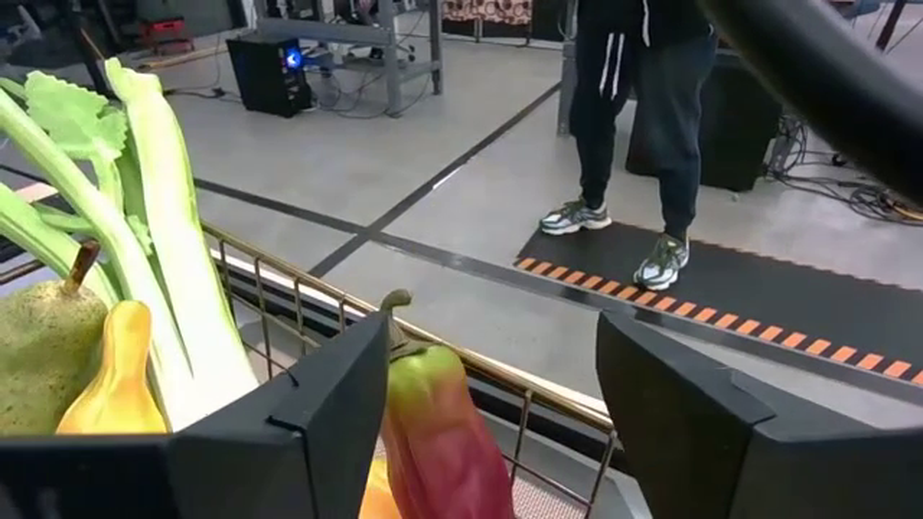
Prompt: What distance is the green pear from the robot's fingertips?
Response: 184mm.

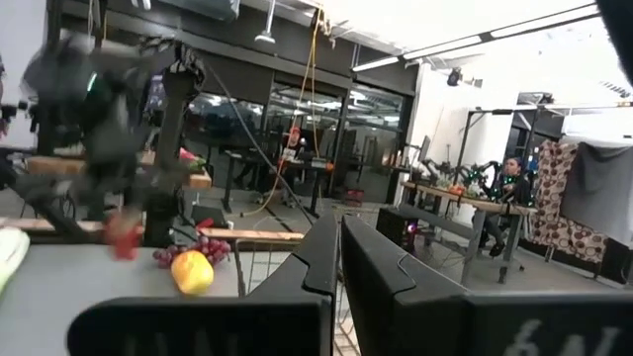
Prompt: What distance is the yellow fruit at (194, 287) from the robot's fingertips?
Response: 364mm.

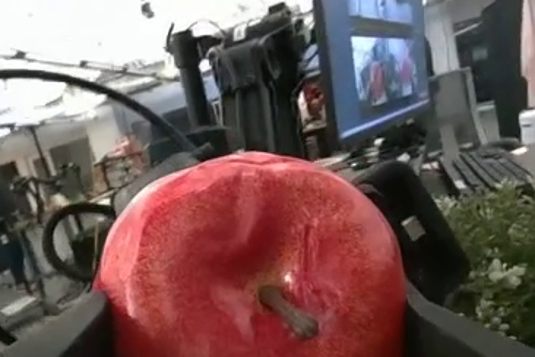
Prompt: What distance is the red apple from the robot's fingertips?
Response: 18mm.

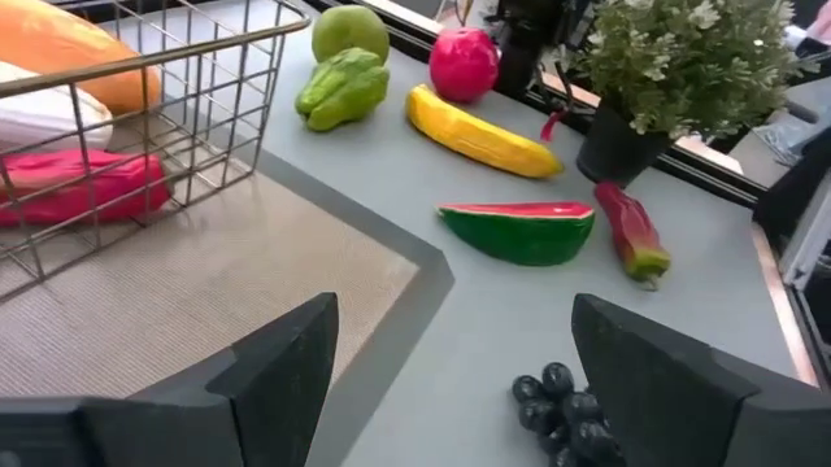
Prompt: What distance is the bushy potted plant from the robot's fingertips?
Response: 356mm.

